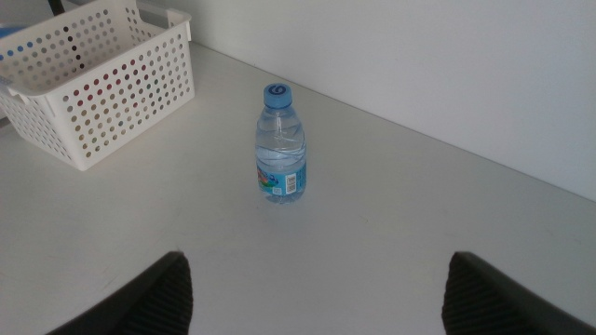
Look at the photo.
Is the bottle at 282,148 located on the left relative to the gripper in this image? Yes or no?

yes

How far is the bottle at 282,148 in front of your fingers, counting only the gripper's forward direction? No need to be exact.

0.36 m

